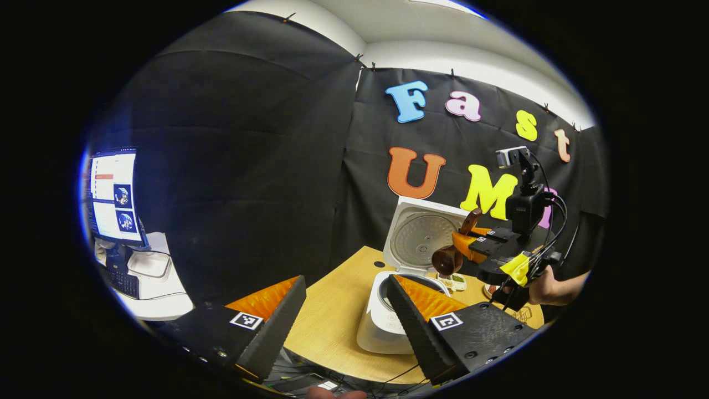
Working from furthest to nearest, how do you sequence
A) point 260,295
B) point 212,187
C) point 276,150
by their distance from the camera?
point 276,150 > point 212,187 > point 260,295

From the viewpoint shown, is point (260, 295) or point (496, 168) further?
point (496, 168)

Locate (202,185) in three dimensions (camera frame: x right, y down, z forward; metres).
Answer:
(-0.534, -0.063, 0.449)

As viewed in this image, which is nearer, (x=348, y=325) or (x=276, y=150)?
(x=348, y=325)

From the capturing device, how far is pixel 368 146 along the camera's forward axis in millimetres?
981

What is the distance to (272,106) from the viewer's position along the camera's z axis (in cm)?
57.6

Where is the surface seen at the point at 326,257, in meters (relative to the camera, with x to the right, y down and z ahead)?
(-0.179, 0.414, 1.082)

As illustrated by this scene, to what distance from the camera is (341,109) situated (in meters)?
0.894

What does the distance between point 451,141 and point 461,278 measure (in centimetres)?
80.3

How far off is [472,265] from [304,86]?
136.9 cm

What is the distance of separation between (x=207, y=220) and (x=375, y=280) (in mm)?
619

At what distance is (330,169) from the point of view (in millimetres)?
954

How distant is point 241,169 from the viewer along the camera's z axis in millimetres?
565

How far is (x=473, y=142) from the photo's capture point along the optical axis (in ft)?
2.508

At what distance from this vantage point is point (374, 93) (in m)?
0.937

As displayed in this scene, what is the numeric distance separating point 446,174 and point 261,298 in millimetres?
973

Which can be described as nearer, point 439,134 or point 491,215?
point 491,215

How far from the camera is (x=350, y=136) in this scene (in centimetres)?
100.3

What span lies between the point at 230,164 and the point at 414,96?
1058 mm

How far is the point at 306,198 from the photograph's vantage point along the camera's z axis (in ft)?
2.831

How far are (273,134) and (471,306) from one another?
79.3 cm

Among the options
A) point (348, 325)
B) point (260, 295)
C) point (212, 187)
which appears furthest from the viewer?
point (212, 187)

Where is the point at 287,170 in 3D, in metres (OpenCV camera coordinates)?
(-0.296, -0.158, 0.737)
